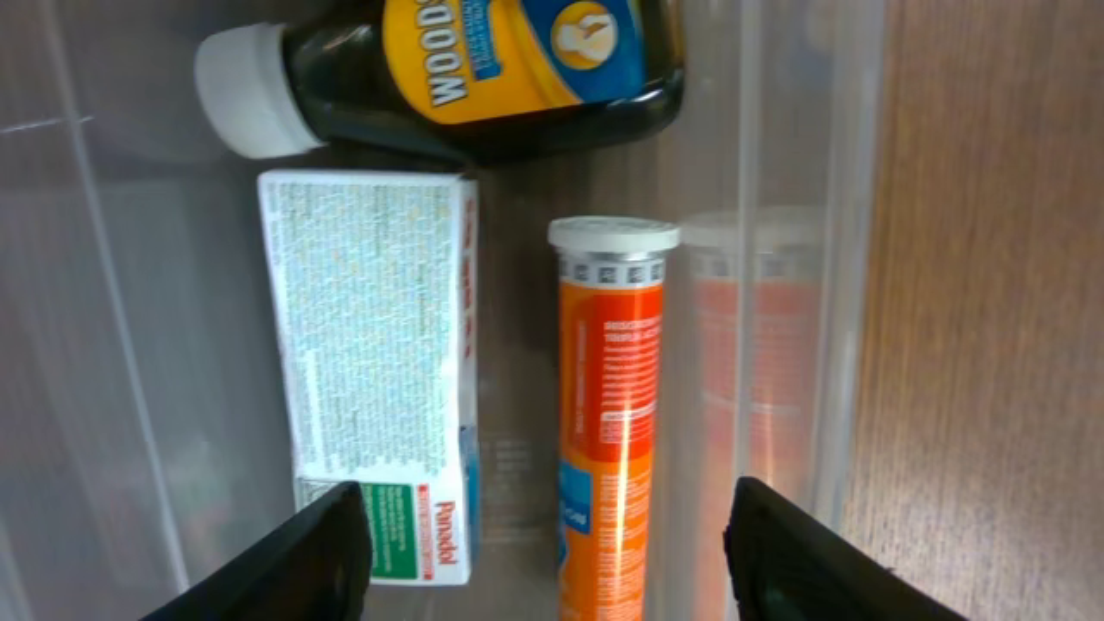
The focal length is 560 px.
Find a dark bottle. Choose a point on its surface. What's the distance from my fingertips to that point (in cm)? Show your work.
Where the fingertips would meet: pixel (549, 509), depth ≈ 9.5 cm
Dark bottle: pixel (470, 80), depth ≈ 12.7 cm
Ahead = object depth − fingertip depth = 12.7 − 9.5 = 3.2 cm
Right of the fingertips ≈ -1.8 cm
Down from the fingertips ≈ -8.6 cm
Total distance = √(ahead² + right² + down²) = √(3.2² + (-1.8)² + (-8.6)²) = 9.4 cm
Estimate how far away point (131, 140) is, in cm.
17.1
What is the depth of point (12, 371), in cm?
19.4
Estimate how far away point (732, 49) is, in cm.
15.7
